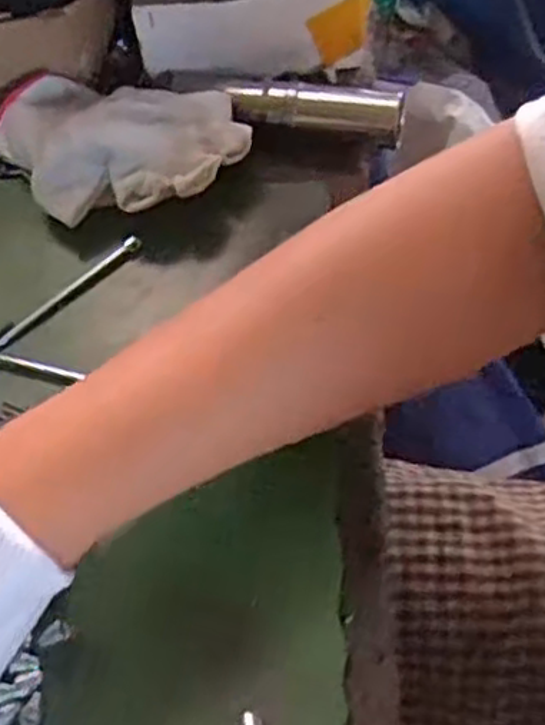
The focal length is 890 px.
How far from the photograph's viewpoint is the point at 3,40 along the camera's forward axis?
0.426 metres

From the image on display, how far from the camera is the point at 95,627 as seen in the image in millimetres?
334

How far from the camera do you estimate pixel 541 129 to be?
300 mm

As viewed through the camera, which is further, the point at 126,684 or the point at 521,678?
the point at 521,678

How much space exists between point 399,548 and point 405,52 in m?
0.654

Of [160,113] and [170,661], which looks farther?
[160,113]

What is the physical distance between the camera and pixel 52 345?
15.59 inches

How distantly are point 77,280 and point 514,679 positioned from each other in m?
0.279

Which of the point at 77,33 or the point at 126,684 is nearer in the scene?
the point at 126,684

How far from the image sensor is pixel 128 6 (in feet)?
1.403

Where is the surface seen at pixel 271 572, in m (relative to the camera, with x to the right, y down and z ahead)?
(0.000, 0.076, 0.341)

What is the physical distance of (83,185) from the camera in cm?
40.2

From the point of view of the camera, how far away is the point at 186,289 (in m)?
0.405

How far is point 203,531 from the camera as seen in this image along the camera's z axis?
0.344 meters

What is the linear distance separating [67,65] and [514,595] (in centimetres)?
34.7

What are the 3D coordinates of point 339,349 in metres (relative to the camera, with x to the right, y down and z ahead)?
(0.022, -0.005, 0.299)

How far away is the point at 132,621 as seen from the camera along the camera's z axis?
1.098 ft

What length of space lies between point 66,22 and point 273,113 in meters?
0.113

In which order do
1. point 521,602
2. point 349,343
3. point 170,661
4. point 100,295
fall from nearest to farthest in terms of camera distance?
point 349,343 → point 170,661 → point 100,295 → point 521,602

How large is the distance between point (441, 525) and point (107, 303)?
20.9cm

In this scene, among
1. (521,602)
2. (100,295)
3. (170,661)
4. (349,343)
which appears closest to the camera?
(349,343)

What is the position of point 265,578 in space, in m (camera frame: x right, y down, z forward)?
(-0.003, 0.078, 0.341)

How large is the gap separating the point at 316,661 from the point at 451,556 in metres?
0.158
